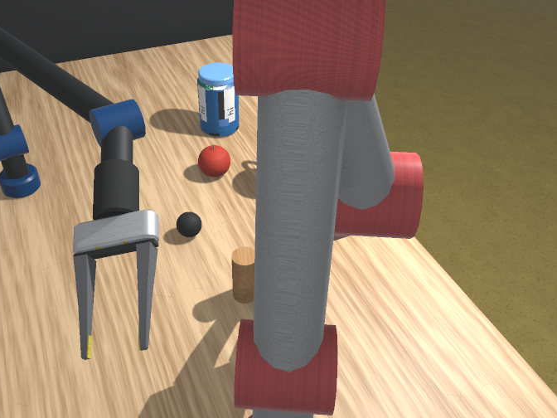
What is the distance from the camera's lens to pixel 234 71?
36.1 centimetres

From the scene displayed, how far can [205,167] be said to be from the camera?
106.0cm

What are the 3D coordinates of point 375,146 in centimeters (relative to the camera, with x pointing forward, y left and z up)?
(46.3, -7.7, 5.0)

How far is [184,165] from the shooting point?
3.670 ft

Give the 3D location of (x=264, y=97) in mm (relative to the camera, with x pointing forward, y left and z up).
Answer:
(391, 9, 76)

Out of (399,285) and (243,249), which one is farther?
(399,285)

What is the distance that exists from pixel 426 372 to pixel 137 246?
1.382 feet

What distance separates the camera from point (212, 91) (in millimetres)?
1122

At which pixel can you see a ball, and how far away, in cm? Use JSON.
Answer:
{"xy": [189, 224], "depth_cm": 93.6}

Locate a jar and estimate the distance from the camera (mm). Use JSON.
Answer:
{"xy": [217, 99], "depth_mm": 1133}

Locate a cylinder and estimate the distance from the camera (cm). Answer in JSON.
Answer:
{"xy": [243, 274], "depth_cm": 82.0}

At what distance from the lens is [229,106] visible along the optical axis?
115.2 centimetres

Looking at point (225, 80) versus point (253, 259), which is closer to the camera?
point (253, 259)

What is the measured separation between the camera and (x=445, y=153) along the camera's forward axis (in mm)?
2289

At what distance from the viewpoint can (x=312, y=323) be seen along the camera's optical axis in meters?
0.49

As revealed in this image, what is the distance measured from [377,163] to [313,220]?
8.9 centimetres

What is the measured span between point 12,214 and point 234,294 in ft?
1.45

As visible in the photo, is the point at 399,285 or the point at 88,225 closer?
the point at 88,225

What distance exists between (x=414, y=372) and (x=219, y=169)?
19.67 inches

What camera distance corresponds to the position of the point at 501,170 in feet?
7.25
